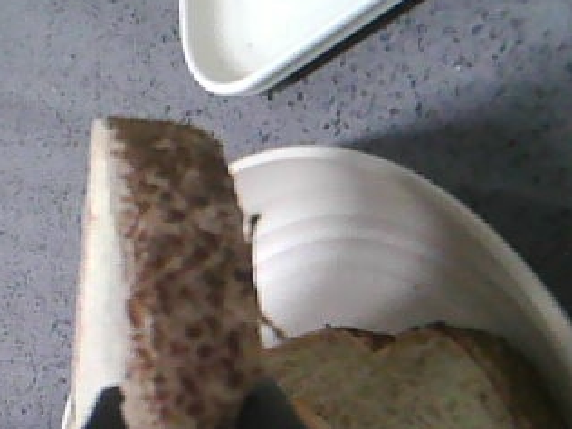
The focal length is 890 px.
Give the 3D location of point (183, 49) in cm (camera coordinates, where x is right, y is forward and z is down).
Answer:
(-3.2, 28.0, -5.2)

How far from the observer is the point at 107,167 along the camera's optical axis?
12.0cm

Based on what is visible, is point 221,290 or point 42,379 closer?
point 221,290

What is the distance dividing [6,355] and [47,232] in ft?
0.189

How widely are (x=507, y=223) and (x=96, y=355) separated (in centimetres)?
10.5

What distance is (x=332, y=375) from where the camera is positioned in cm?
19.4

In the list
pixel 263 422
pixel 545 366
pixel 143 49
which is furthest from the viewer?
pixel 143 49

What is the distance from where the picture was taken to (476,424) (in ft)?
0.550

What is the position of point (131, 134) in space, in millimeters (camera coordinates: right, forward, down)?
(-21, 121, -11)

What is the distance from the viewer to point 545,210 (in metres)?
0.191

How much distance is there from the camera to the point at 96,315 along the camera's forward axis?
0.125m

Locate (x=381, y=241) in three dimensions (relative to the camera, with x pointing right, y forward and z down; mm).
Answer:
(21, 206, 6)

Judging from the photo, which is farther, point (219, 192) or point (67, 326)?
point (67, 326)

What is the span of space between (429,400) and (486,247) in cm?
3.3

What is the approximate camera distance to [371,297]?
0.678 ft

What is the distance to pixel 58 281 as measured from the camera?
0.347 m

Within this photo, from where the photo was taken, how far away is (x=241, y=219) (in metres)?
0.117

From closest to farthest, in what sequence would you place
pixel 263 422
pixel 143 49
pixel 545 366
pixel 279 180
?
1. pixel 263 422
2. pixel 545 366
3. pixel 279 180
4. pixel 143 49

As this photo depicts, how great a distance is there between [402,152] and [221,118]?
0.078 m

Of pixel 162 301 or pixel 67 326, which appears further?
pixel 67 326

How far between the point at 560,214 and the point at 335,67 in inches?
3.22

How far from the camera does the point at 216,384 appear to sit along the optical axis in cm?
10.1
